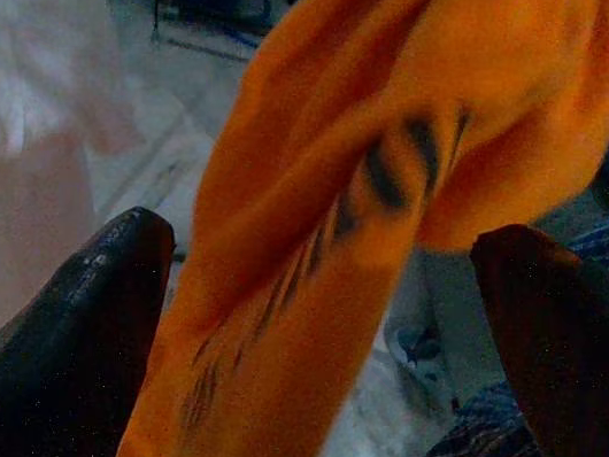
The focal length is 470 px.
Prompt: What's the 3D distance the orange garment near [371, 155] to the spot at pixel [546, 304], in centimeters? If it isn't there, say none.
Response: 3.8 cm

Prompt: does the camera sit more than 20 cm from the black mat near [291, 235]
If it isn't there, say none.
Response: none

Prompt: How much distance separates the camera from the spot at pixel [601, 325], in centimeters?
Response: 6.7 cm

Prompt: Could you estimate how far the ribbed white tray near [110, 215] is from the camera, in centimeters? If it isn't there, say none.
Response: none

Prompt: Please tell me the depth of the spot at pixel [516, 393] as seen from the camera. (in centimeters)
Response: 8.9 cm

